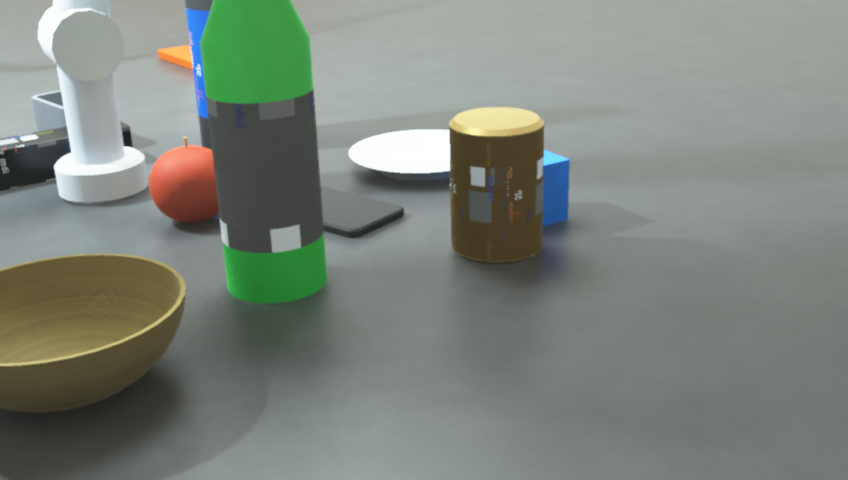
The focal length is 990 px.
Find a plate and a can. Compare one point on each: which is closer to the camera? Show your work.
Plate: at (406, 154), depth: about 105.0 cm
Can: at (496, 184), depth: about 75.3 cm
Compare the depths: 75.3 < 105.0
Answer: can
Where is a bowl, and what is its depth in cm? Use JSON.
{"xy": [80, 321], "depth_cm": 67.5}
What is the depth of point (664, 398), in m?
0.59
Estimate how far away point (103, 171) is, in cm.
93.1
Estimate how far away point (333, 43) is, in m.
1.66
